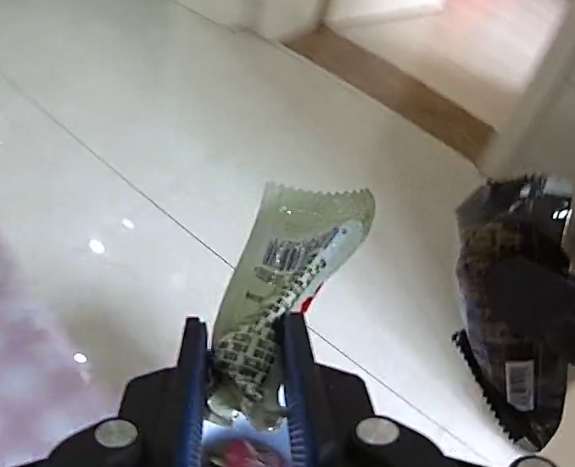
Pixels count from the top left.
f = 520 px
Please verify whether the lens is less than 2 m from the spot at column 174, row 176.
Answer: Yes.
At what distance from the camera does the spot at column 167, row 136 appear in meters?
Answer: ~1.261 m.
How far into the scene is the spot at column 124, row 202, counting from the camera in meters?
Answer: ~1.094 m.
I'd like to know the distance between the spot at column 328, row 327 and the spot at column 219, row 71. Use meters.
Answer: ~0.857 m.
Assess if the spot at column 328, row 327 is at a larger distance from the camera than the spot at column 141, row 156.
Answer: No.
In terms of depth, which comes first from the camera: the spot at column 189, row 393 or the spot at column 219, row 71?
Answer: The spot at column 189, row 393.
